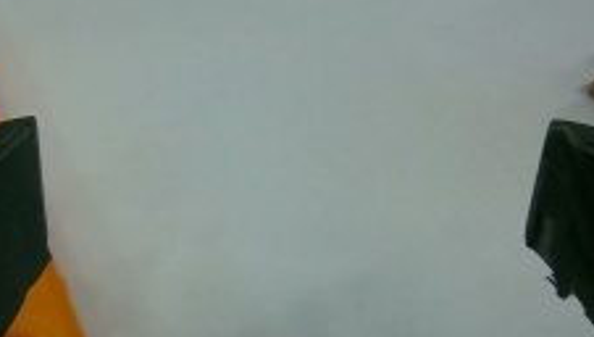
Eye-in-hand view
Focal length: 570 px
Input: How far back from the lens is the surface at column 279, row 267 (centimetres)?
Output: roughly 20.8 centimetres
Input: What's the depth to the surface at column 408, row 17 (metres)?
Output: roughly 0.339 metres
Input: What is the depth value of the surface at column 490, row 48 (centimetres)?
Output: roughly 32.9 centimetres
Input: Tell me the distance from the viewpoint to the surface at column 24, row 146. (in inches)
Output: roughly 3.1 inches
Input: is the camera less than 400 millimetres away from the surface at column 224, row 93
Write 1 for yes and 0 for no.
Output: 1
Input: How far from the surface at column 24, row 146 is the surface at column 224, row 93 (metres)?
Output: roughly 0.191 metres
